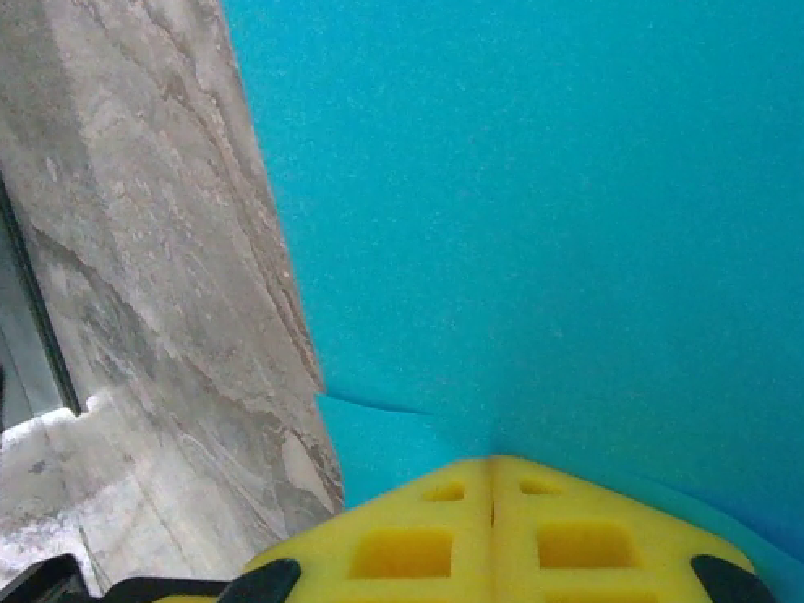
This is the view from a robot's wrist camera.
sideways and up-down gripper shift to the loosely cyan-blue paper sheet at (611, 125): right 1 cm / up 6 cm
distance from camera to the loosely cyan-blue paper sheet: 6 cm
